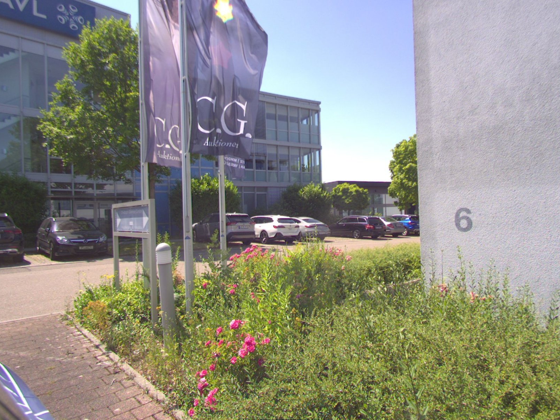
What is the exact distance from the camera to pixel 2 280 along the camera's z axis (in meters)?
8.94

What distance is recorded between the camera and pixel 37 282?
8.61m

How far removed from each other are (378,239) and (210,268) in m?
14.7

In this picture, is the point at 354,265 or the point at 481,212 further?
the point at 354,265

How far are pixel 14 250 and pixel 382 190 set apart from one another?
4582 centimetres

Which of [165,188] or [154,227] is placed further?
[165,188]

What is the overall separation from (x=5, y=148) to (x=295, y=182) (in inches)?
758

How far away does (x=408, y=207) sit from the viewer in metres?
34.3

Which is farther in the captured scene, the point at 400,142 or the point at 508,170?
the point at 400,142

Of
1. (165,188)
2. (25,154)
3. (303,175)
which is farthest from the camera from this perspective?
(303,175)

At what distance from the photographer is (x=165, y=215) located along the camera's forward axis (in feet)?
83.3

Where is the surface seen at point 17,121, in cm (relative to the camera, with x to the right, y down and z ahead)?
(-1472, -483, 2005)

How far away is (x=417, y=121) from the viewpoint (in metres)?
6.25

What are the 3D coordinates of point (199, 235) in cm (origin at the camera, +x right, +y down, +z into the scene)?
(-428, 130, 1881)

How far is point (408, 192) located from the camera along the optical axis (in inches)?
1116

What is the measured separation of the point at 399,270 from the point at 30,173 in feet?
68.3

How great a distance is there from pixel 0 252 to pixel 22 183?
7.15m

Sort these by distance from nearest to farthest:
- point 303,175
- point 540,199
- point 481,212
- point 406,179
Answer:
point 540,199
point 481,212
point 406,179
point 303,175

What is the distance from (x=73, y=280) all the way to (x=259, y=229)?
10.7 metres

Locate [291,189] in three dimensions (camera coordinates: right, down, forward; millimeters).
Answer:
(898, -1601, 27904)

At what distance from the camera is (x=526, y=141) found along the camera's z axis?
16.5 ft

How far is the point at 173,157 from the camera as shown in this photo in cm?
624

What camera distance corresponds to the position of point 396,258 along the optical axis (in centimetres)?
942
